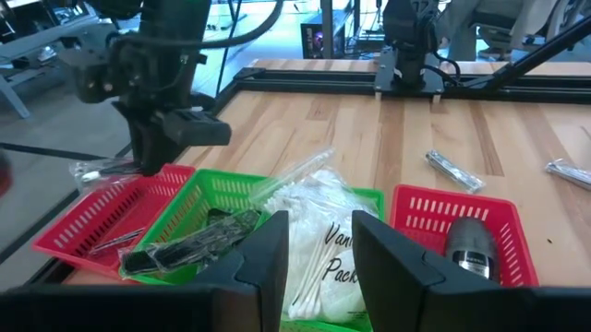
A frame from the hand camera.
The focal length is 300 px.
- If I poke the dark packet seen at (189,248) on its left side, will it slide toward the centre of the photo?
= yes
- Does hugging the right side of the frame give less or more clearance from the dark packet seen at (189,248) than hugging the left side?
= more
